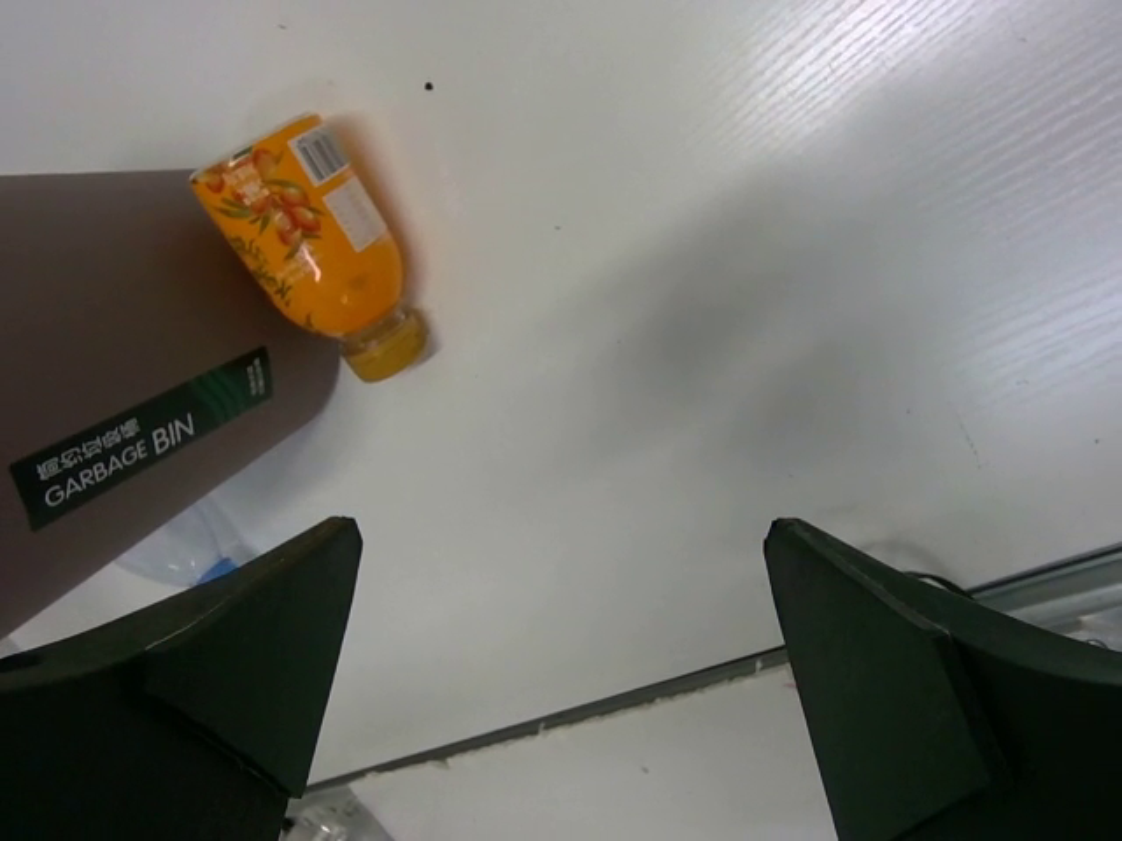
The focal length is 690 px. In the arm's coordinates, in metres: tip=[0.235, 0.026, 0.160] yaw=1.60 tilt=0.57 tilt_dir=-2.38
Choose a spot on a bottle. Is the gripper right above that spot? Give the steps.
Bottle: pixel (290, 205)
Where the gripper would land: (727, 315)
Error right in the picture ≈ -0.170 m
Error up in the picture ≈ 0.046 m
Picture right, in the arm's axes = (cos(yaw), sin(yaw)) = (cos(1.60), sin(1.60)) = (-0.029, 1.000)
Picture up, in the arm's axes = (-sin(yaw), cos(yaw)) = (-1.000, -0.029)
Move = error right · picture right + error up · picture up = -0.170 · (-0.029, 1.000) + 0.046 · (-1.000, -0.029) = (-0.041, -0.171) m
Target = tip + move = (0.235, 0.026) + (-0.041, -0.171) = (0.194, -0.145) m
Length of the move = √((-0.041)² + (-0.171)²) = 0.176 m
Lined up (within 0.02 m)? 0.176 ≥ 0.02, so no
